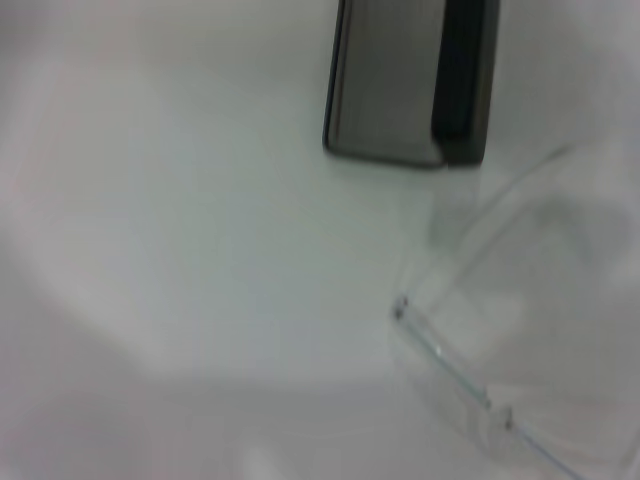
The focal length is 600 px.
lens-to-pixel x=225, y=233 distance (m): 0.399
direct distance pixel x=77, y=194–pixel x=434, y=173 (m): 0.240
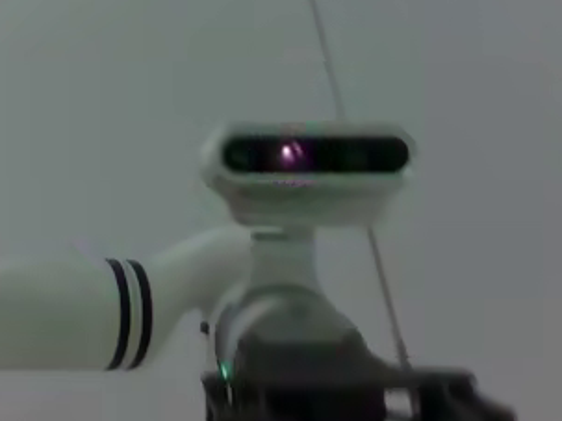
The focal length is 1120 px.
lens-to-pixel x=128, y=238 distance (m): 0.822
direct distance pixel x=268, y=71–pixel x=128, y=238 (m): 0.162
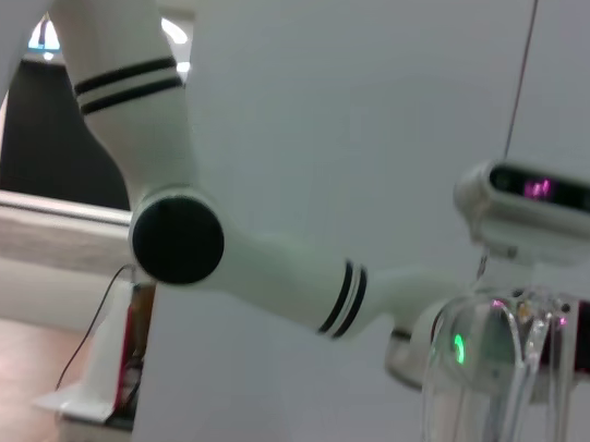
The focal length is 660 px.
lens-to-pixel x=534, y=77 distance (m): 0.744
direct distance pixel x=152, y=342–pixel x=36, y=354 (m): 2.389
